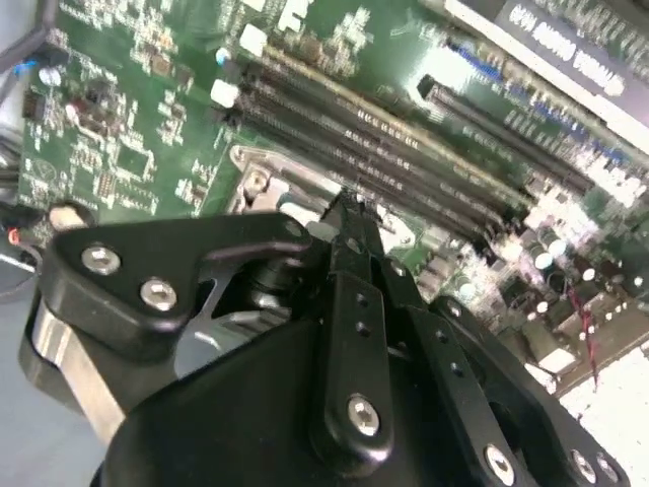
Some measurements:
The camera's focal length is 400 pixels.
(1) the spot at (x=462, y=395) further from lens than the spot at (x=246, y=46)
Solution: No.
(2) the spot at (x=374, y=348) further from lens than the spot at (x=15, y=128)
Solution: No.
(3) the spot at (x=492, y=351) further from lens than the spot at (x=335, y=68)
Solution: No.
(4) What's the distance from my viewpoint to the spot at (x=236, y=90)? Measure in cm. Digits only.
Solution: 15.8
(5) Can you measure the spot at (x=462, y=395) to the spot at (x=492, y=351)? Measure in cm. Digits only.
Solution: 3.3
(6) What's the 3D distance the spot at (x=15, y=128) to the spot at (x=246, y=46)? Measure in cm. Digits only.
Solution: 14.4
